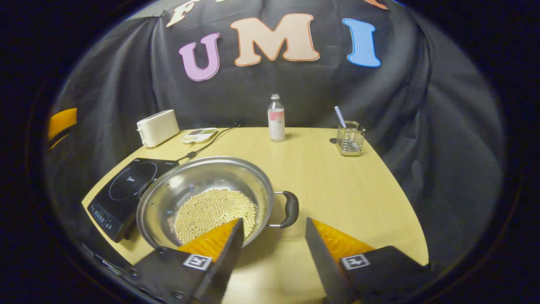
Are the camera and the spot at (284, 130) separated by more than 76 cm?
nope

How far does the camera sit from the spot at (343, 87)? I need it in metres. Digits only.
0.557

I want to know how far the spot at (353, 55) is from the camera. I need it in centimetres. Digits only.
45.0

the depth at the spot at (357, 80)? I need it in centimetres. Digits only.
51.6

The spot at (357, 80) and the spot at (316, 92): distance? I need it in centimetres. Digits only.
20.2

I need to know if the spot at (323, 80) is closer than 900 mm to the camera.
yep

